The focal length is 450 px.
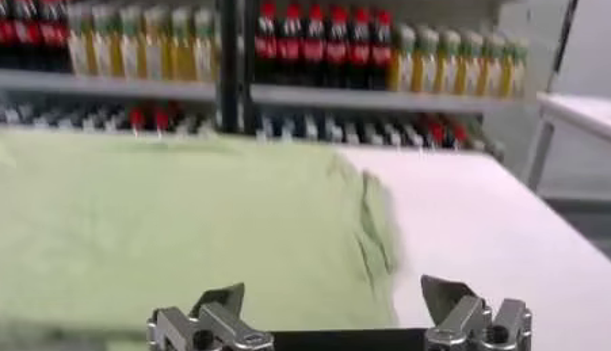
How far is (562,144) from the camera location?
2.07 m

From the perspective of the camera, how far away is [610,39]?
6.666 feet

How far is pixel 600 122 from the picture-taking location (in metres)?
0.94

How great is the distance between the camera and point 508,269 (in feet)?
1.19

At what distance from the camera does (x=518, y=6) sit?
4.474ft
